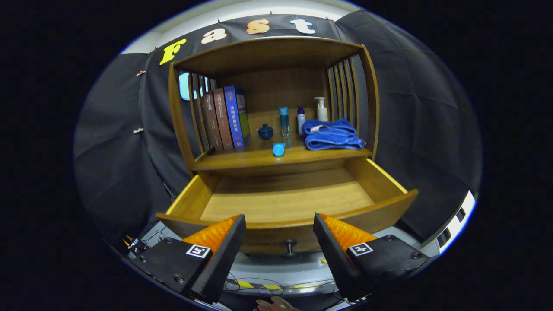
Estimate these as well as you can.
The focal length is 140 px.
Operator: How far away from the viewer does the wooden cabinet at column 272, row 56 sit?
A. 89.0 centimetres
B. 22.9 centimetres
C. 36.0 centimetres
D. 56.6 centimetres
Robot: C. 36.0 centimetres
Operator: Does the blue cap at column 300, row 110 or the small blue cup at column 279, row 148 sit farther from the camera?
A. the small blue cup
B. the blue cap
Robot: B. the blue cap
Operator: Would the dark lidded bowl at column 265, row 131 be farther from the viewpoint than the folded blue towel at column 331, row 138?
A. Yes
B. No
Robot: A. Yes
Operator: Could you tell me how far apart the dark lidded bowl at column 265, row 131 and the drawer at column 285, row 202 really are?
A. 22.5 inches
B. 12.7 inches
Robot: B. 12.7 inches
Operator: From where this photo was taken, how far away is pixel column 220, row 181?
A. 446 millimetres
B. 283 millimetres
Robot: A. 446 millimetres
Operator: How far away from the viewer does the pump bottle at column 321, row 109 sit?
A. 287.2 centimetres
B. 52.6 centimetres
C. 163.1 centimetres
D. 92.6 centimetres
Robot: B. 52.6 centimetres
